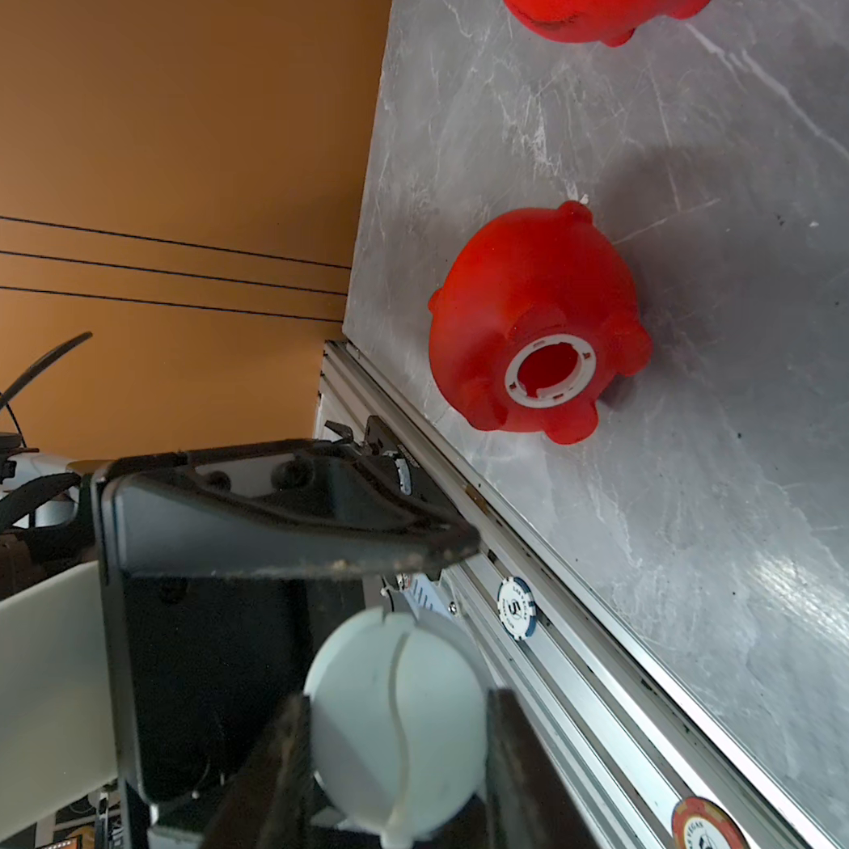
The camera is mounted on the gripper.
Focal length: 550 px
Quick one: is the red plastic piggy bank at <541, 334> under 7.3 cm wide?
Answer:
No.
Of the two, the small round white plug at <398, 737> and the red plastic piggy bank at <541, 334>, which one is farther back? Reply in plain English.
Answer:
The farther one is the red plastic piggy bank.
